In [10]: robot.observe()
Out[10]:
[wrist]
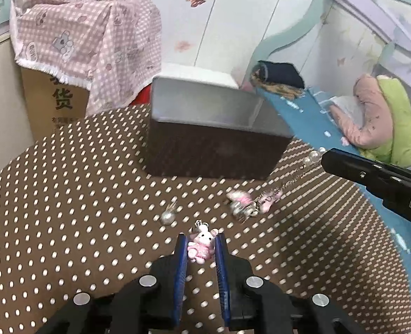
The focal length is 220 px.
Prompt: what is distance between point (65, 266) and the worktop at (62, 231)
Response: The segment joining point (65, 266) and the worktop at (62, 231) has a length of 3.1 centimetres.

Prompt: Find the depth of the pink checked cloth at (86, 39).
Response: The pink checked cloth at (86, 39) has a depth from the camera of 55.2 centimetres.

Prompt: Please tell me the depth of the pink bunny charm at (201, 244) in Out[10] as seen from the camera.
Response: Looking through the camera, the pink bunny charm at (201, 244) in Out[10] is about 12.5 centimetres away.

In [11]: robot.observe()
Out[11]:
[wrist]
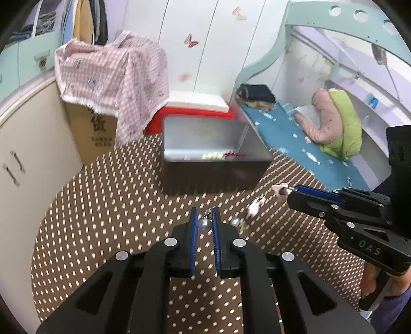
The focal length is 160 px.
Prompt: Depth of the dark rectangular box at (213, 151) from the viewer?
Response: The distance between the camera and the dark rectangular box at (213, 151) comes out to 28.7 centimetres.

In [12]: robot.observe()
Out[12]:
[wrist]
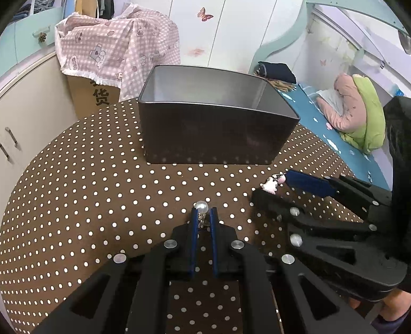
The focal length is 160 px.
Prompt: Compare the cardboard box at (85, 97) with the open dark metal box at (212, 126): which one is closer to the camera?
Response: Of the two, the cardboard box at (85, 97) and the open dark metal box at (212, 126), the one nearest the camera is the open dark metal box.

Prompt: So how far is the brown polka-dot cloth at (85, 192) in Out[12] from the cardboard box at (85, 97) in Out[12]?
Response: The Euclidean distance from the brown polka-dot cloth at (85, 192) in Out[12] to the cardboard box at (85, 97) in Out[12] measures 87.9 centimetres.

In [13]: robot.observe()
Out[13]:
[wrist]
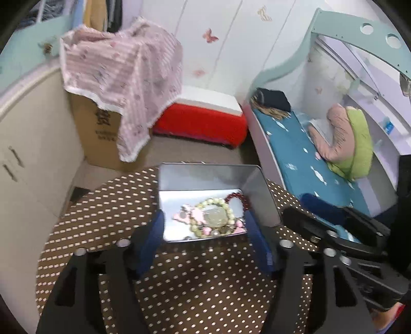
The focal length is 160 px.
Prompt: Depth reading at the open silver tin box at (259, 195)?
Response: In camera coordinates, the open silver tin box at (259, 195) has a depth of 22.6 centimetres.

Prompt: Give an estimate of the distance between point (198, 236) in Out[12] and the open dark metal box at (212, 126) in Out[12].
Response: Point (198, 236) in Out[12] and the open dark metal box at (212, 126) in Out[12] sit about 8.9 centimetres from each other.

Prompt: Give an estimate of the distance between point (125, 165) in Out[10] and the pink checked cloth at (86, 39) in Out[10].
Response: The straight-line distance between point (125, 165) in Out[10] and the pink checked cloth at (86, 39) in Out[10] is 62.8 centimetres.

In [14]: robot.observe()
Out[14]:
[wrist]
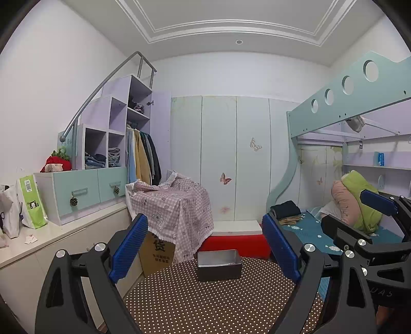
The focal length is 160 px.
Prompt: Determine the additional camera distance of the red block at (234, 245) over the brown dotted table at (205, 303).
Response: The distance from the camera to the red block at (234, 245) exceeds that to the brown dotted table at (205, 303) by 112.4 centimetres.

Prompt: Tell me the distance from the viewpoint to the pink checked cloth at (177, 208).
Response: Seen from the camera, the pink checked cloth at (177, 208) lies at a depth of 106.4 centimetres.

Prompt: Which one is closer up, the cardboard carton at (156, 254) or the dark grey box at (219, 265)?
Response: Between the cardboard carton at (156, 254) and the dark grey box at (219, 265), the lens is nearest to the dark grey box.

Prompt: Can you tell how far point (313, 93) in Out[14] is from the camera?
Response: Point (313, 93) in Out[14] appears at a camera distance of 160.4 centimetres.

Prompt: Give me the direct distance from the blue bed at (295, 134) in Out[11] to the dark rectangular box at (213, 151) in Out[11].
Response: From the blue bed at (295, 134) in Out[11] to the dark rectangular box at (213, 151) in Out[11] it is 116.3 centimetres.

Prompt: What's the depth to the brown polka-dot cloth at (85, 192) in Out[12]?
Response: The distance between the lens and the brown polka-dot cloth at (85, 192) in Out[12] is 12.3 centimetres.

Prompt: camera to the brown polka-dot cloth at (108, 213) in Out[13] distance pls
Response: Measured from the camera, the brown polka-dot cloth at (108, 213) in Out[13] is 19.0 centimetres away.

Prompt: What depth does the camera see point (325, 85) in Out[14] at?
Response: Point (325, 85) in Out[14] has a depth from the camera of 78.1 centimetres.

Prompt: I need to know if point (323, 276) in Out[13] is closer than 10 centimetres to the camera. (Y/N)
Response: Y

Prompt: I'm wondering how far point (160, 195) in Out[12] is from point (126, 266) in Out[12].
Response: A straight line from point (126, 266) in Out[12] to point (160, 195) in Out[12] would be 8.2 centimetres long.

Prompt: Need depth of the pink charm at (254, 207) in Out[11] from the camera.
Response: The pink charm at (254, 207) in Out[11] sits 21.7 centimetres from the camera.

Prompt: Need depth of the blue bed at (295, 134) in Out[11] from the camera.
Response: The scene depth at the blue bed at (295, 134) in Out[11] is 114.6 centimetres.

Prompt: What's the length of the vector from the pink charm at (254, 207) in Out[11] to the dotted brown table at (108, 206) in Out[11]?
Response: Measured point to point, the pink charm at (254, 207) in Out[11] and the dotted brown table at (108, 206) in Out[11] are 20.3 centimetres apart.

